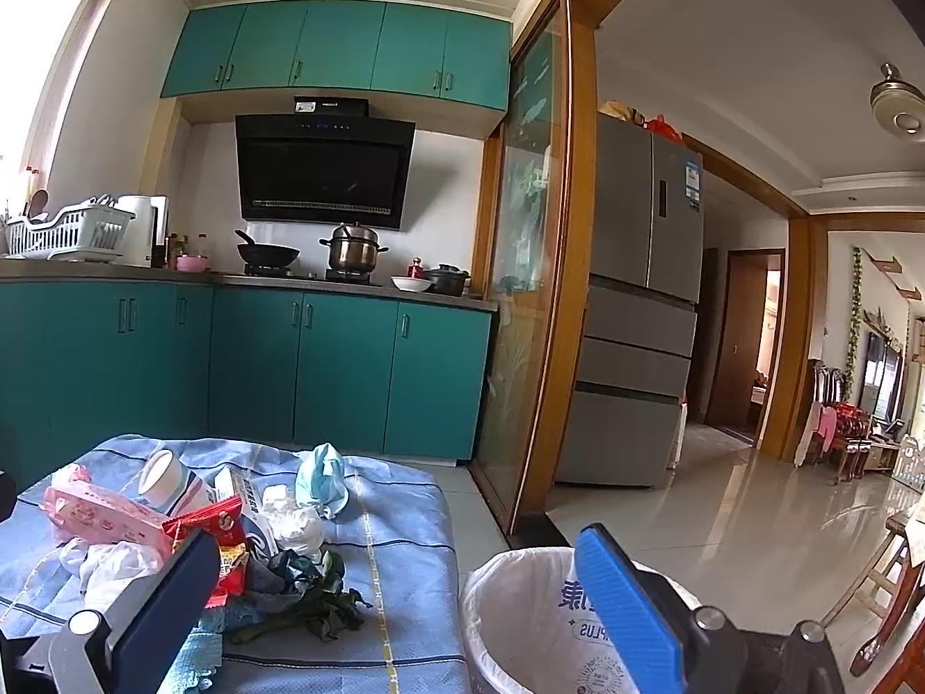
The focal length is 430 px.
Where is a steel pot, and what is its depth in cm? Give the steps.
Pixel: (353, 247)
Edges: (329, 267), (376, 232)
Apparent span = sqrt((376 - 329)^2 + (267 - 232)^2) = 59 px
True span: about 28.3 cm
Distance = focal length * true span / apparent span = 430 * 28.3 / 59 = 206.3 cm
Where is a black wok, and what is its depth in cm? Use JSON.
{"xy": [256, 254], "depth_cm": 187.2}
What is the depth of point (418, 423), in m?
1.961
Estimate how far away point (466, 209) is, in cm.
222.6
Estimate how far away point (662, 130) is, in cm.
156.6
